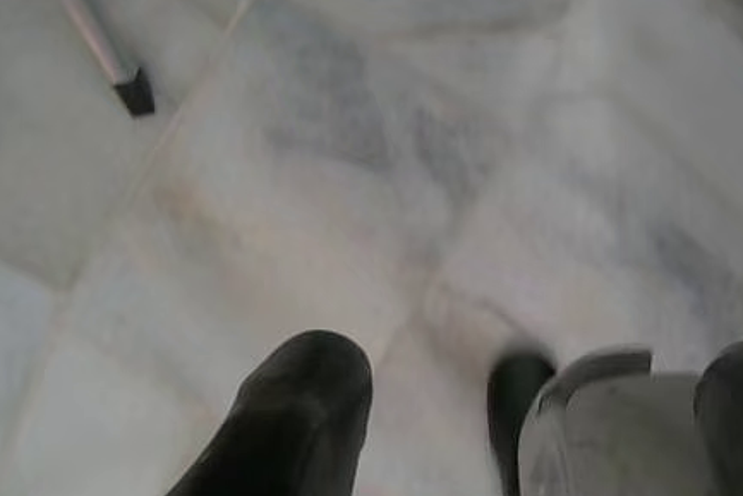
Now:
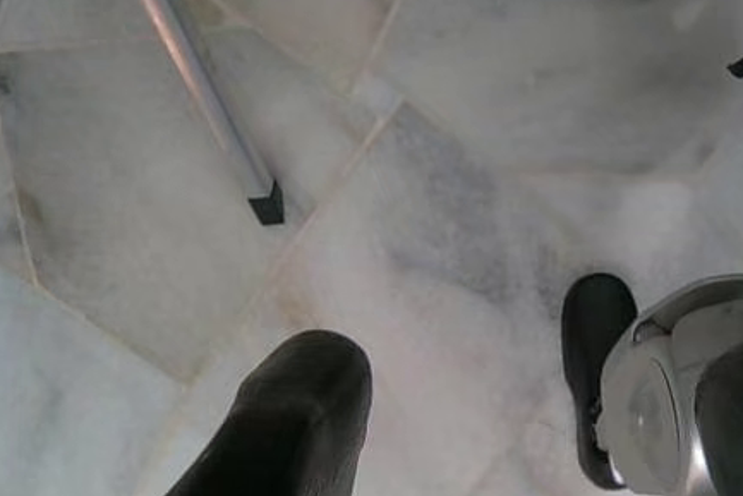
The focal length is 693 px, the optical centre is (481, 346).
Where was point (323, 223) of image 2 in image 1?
[195, 110]
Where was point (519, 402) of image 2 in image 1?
[414, 268]
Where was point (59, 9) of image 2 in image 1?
out of view
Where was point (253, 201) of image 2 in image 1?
[118, 89]
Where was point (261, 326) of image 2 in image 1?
[140, 222]
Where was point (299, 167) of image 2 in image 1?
[165, 56]
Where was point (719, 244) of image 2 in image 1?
[590, 91]
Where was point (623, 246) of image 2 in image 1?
[497, 102]
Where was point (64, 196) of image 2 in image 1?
out of view
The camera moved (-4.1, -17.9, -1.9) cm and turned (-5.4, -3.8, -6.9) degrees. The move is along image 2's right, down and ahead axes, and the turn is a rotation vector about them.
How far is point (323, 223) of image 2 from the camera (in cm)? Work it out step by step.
Match in image 1: (195, 110)
Lens distortion: small
Corrected for the turn = (195, 110) rotated by (5.4, 3.8, 6.9) degrees = (272, 10)
Parallax in y = 10 - 223 = -213 px
Pixels from centre = 10 - 346 = -336 px
Depth = (focal length * move down - pixels from centre * move ahead) / parallax = (693 * (-17.9) - (-336) * (-1.9)) / (-213) = (-12404.7 - 638.4) / (-213) = -13043.1 / (-213) = 61.2 cm
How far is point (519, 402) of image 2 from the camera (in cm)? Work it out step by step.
Match in image 1: (414, 268)
Lens distortion: small
Corrected for the turn = (414, 268) rotated by (5.4, 3.8, 6.9) degrees = (473, 197)
Parallax in y = 197 - 402 = -205 px
Pixels from centre = 197 - 346 = -149 px
Depth = (focal length * move down - pixels from centre * move ahead) / parallax = (693 * (-17.9) - (-149) * (-1.9)) / (-205) = (-12404.7 - 283.1) / (-205) = -12687.8 / (-205) = 61.9 cm
